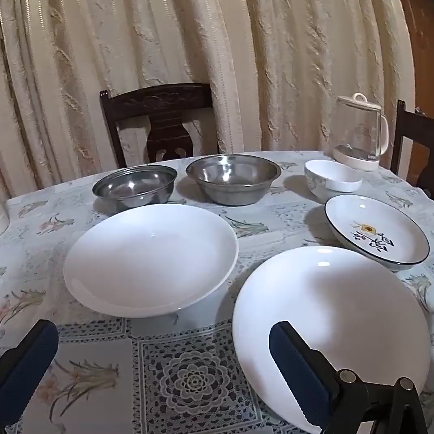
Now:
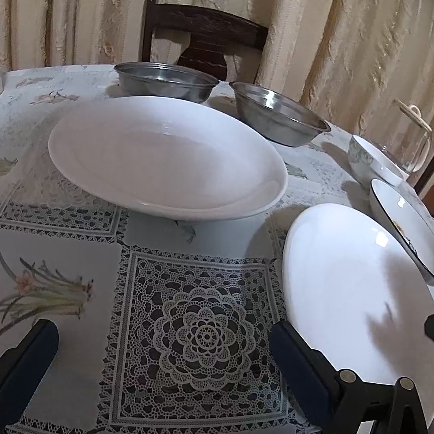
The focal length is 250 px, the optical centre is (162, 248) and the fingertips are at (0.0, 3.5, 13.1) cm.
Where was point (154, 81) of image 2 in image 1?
[126, 198]
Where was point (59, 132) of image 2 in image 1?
[69, 269]
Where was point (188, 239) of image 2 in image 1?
[174, 322]
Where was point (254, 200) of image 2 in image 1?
[215, 277]
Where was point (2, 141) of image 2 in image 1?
[27, 275]
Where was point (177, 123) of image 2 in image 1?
[150, 232]
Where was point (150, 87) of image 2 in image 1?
[125, 202]
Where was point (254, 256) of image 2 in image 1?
[222, 320]
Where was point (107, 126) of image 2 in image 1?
[101, 249]
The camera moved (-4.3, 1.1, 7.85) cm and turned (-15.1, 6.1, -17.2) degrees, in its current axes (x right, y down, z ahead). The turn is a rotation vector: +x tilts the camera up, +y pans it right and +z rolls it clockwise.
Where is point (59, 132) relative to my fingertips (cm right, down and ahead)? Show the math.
In image 1: (69, 269)
Lens distortion: too large to triangulate
Estimated depth ≈ 17.7 cm
Right of the camera ≈ -8.4 cm
Down from the camera ≈ -9.6 cm
From the fingertips = (right, down, depth) − fingertips = (-8.4, -9.6, 17.7) − (0.0, 3.5, 13.1) = (-8.4, -13.1, 4.6) cm
Is that point where the fingertips would close? no
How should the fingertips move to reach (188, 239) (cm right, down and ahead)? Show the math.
In image 1: (174, 322)
Lens distortion: small
With the camera's turn undone = (174, 322) rotated by (15.1, -6.1, 17.2) degrees = (136, 251)
Disparity in x = 136 − 188 = -52 px
Pixels from centre = 136 − 162 = -26 px
Depth = (focal length × move right − pixels from centre × move ahead) / disparity = (250 × (-4.3) − (-26) × 7.85) / (-52) = (-1075 − (-204.1)) / (-52) = -870.9 / (-52) = 16.7 cm
Right of the camera = (x − centre x) × depth / focal length = (188 − 162) × 16.7 / 250 = 1.7 cm
Down from the camera = (y − centre y) × depth / focal length = (239 − 248) × 16.7 / 250 = -0.6 cm
From the fingertips = (right, down, depth) − fingertips = (1.7, -0.6, 16.7) − (0.0, 3.5, 13.1) = (1.7, -4.1, 3.6) cm
Is that point where the fingertips would close? no
